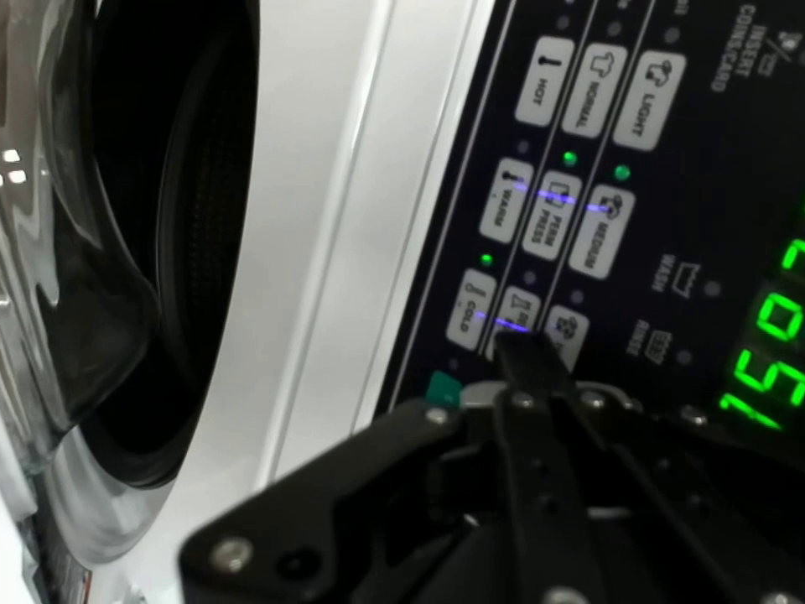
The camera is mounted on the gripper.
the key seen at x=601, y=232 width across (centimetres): 1
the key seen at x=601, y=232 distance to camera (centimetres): 16
